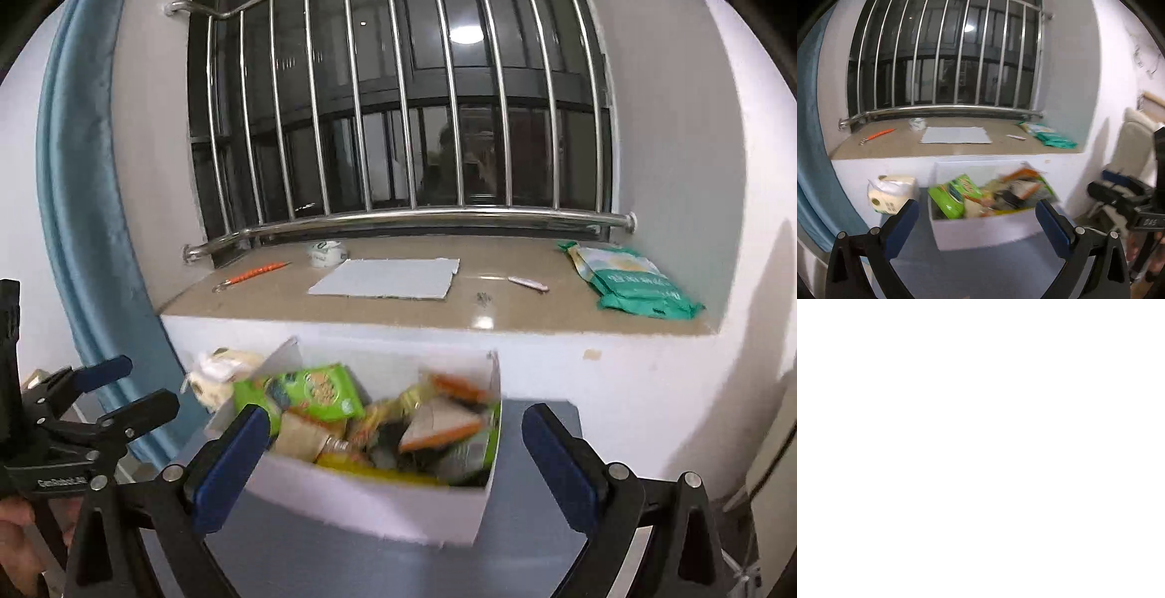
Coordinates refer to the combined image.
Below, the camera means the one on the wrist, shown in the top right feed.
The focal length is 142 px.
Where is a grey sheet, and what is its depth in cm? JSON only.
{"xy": [956, 136], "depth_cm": 57.2}
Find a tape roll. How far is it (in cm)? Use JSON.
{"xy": [917, 124], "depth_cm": 59.9}
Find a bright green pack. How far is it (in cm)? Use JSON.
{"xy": [956, 195], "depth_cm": 29.1}
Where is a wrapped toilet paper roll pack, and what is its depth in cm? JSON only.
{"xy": [891, 193], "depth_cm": 29.6}
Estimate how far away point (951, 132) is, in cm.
61.2
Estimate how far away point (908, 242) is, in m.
0.265
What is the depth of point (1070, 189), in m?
0.716
